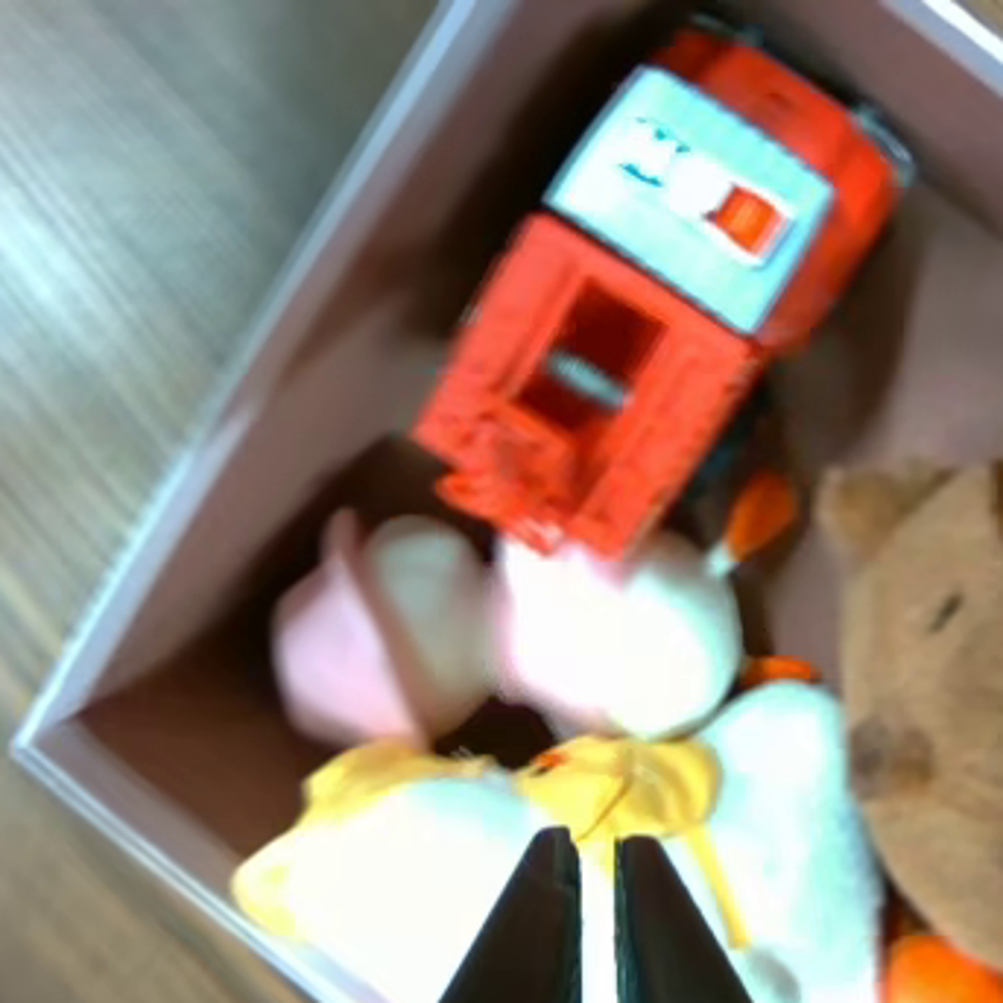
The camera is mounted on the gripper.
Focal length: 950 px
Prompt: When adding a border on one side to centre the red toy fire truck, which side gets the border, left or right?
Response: Right.

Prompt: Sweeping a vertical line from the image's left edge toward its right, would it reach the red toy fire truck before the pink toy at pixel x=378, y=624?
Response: No.

